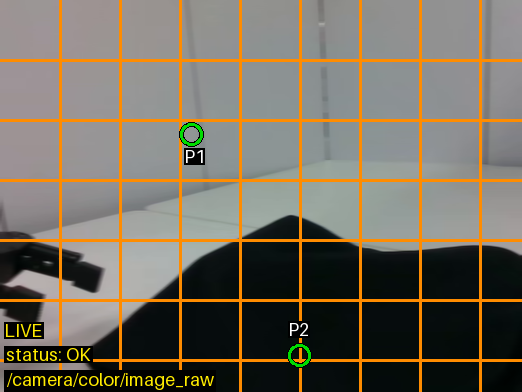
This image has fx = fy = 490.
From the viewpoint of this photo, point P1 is 101 cm away.
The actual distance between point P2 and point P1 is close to 74 cm.
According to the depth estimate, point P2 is 33 cm from the camera.
